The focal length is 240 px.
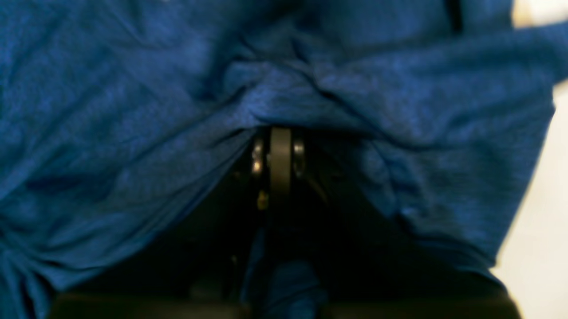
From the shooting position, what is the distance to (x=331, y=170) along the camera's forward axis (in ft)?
0.280

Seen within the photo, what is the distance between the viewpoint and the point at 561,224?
4.42 inches

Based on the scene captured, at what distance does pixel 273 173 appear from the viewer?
9.5cm

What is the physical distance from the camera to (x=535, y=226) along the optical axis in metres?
0.113

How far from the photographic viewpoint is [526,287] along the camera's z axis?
12.3 cm

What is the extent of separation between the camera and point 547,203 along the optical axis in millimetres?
110
